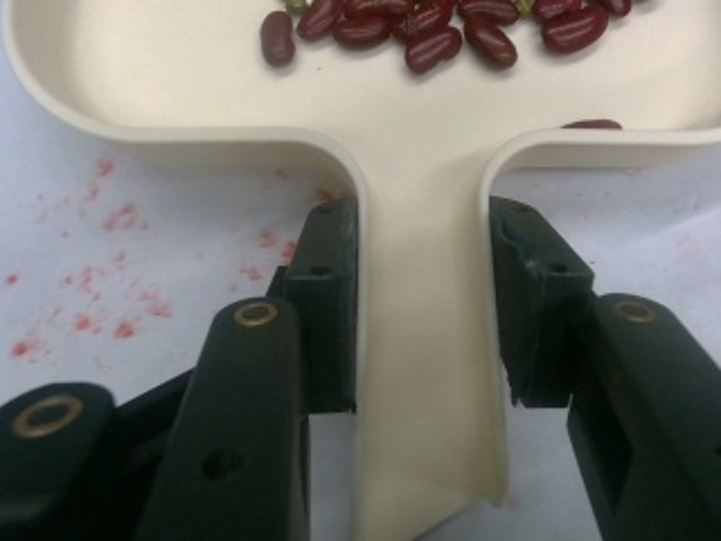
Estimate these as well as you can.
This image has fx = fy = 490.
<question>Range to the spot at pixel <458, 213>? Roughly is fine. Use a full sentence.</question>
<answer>From where the picture was taken, the spot at pixel <458, 213> is about 4 inches away.</answer>
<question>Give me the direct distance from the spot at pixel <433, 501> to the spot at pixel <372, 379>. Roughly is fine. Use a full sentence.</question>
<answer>The vector from the spot at pixel <433, 501> to the spot at pixel <372, 379> has a length of 1 inch.</answer>
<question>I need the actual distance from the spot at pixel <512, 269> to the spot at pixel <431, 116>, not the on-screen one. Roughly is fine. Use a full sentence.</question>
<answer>Between the spot at pixel <512, 269> and the spot at pixel <431, 116>, the distance is 2 inches.</answer>
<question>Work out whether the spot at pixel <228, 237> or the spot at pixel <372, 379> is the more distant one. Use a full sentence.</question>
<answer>Between the spot at pixel <228, 237> and the spot at pixel <372, 379>, the greater distance from the camera belongs to the spot at pixel <228, 237>.</answer>
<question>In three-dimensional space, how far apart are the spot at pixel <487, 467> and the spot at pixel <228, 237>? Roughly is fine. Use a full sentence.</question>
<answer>The estimated distance from the spot at pixel <228, 237> to the spot at pixel <487, 467> is 3 inches.</answer>
